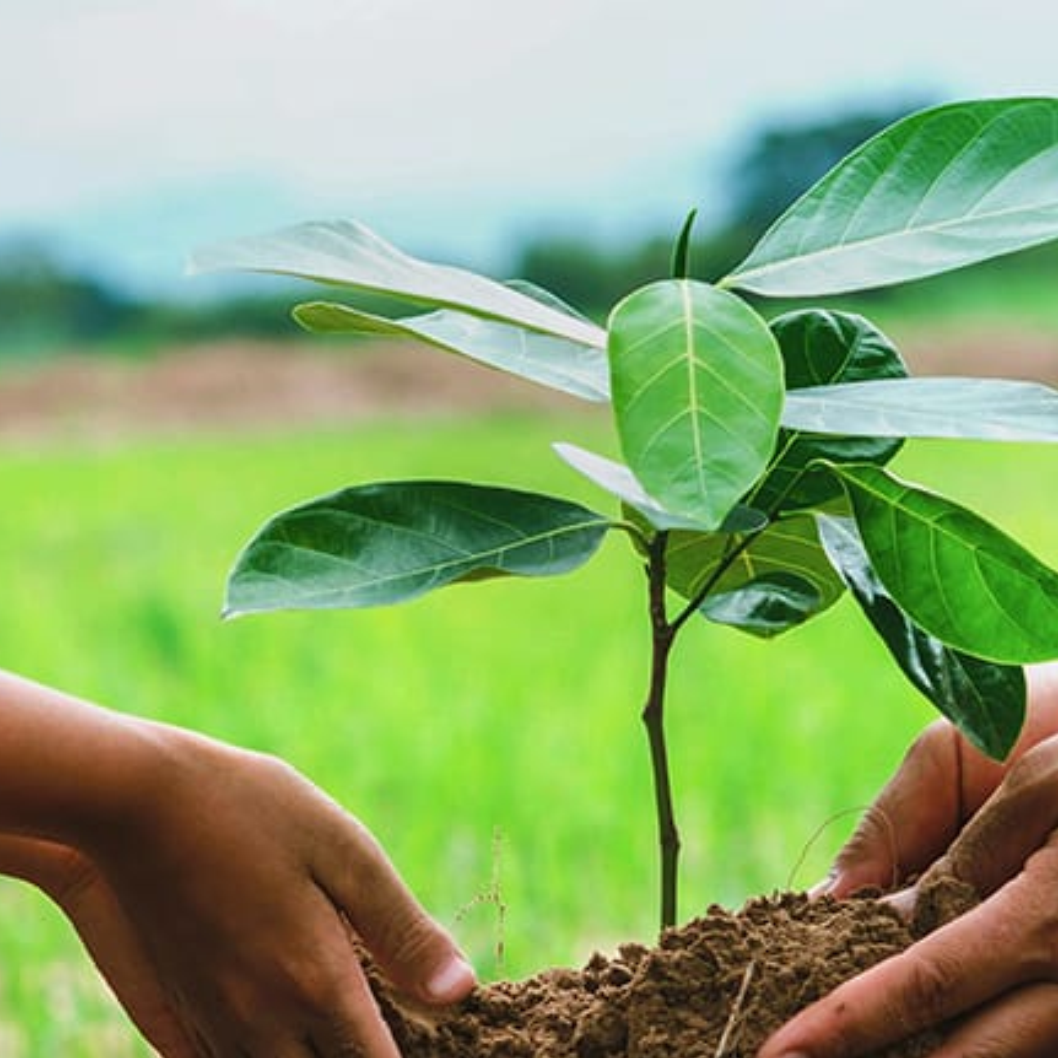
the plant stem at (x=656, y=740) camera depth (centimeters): 100
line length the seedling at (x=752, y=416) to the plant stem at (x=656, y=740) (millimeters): 143
